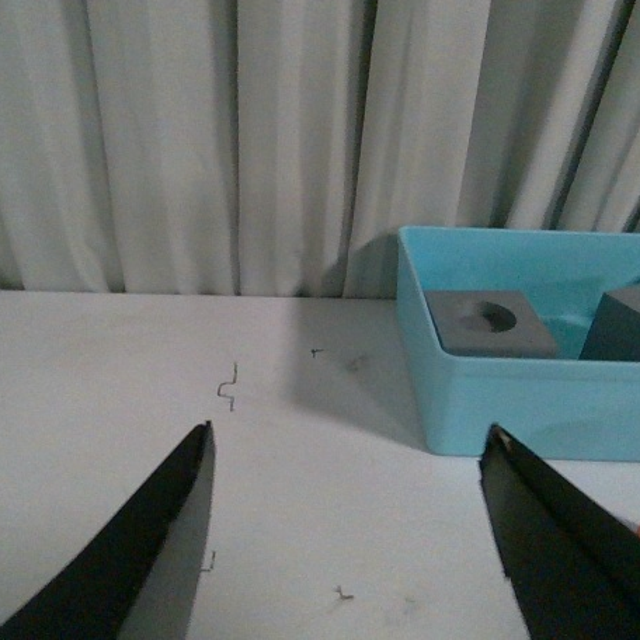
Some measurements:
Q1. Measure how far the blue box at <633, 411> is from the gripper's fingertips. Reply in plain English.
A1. The distance separating the blue box at <633, 411> from the fingertips is 393 millimeters.

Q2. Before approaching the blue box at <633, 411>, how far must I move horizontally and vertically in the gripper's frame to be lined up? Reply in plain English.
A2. To line the gripper up with the blue box at <633, 411> in its own frame, it should move 245 millimeters right and 197 millimeters down.

